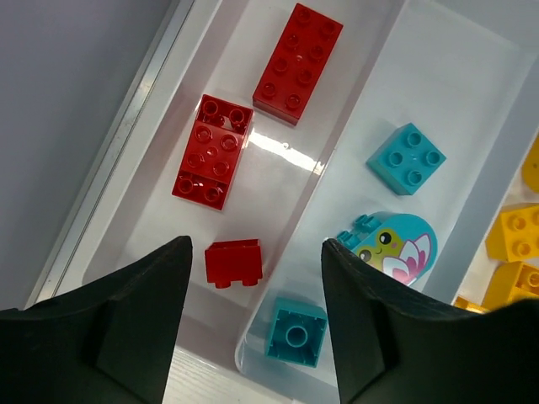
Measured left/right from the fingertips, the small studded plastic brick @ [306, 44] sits 0.03 metres to the right.
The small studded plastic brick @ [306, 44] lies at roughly 0.19 metres from the camera.
